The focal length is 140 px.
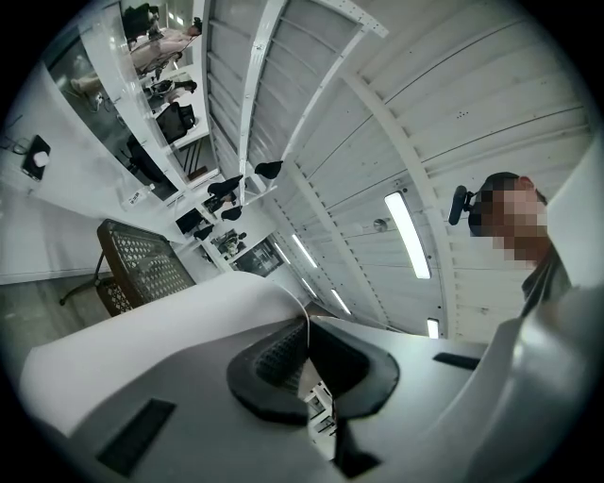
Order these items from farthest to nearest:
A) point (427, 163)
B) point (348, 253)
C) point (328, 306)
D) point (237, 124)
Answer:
point (328, 306) → point (348, 253) → point (427, 163) → point (237, 124)

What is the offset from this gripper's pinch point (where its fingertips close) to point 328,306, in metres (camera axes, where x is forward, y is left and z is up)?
(4.276, -0.817, -1.996)

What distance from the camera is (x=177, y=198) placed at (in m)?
1.382

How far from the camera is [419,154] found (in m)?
1.003

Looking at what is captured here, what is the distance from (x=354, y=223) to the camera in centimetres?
227.7

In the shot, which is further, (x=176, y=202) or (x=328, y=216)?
(x=328, y=216)

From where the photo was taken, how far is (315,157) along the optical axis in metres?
2.013

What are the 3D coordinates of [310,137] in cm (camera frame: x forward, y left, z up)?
(180.8, -10.9, 155.8)

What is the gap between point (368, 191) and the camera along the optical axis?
1745 millimetres

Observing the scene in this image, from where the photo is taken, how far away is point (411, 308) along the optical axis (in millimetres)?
2132

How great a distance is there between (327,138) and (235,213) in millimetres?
1560

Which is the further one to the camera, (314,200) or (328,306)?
(328,306)

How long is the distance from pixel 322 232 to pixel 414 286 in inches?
76.55

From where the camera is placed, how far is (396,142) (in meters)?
1.027

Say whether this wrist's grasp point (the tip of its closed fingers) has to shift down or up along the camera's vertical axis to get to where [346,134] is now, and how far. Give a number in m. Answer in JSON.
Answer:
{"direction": "up", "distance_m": 1.381}

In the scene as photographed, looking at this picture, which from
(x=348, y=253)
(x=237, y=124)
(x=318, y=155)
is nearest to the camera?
(x=237, y=124)

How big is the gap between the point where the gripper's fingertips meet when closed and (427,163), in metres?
1.680

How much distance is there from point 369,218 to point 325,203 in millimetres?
861

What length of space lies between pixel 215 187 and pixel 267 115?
63.9cm

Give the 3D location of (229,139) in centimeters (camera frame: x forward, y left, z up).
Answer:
(74.2, 47.7, 67.6)

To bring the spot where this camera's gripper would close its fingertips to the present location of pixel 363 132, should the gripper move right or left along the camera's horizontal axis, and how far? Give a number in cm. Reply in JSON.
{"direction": "right", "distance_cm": 66.9}

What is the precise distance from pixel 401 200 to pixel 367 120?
0.951 metres

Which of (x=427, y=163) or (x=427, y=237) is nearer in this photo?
(x=427, y=163)

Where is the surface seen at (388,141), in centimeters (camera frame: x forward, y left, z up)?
(116.8, -88.3, 106.8)

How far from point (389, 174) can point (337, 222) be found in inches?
49.72

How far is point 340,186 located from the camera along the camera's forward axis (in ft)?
6.710

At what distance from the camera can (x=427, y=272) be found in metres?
1.226
